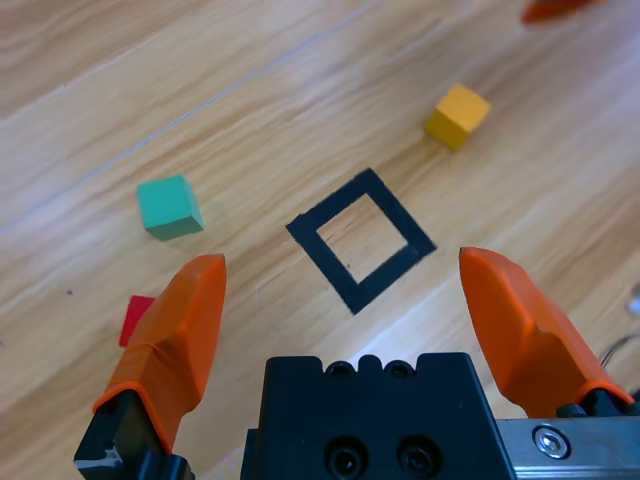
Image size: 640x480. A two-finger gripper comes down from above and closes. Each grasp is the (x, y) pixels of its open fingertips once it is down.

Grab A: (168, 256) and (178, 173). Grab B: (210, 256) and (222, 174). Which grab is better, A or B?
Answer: A

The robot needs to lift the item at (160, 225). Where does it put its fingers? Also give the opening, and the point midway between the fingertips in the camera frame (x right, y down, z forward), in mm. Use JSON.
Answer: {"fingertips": [[140, 221], [210, 203]], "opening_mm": 64, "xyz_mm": [-130, -28, 357]}

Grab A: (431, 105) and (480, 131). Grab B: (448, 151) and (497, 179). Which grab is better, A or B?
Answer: A

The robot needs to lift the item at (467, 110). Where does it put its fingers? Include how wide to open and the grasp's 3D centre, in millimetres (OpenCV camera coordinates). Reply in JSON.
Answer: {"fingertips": [[427, 106], [478, 142]], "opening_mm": 62, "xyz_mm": [134, -119, 392]}

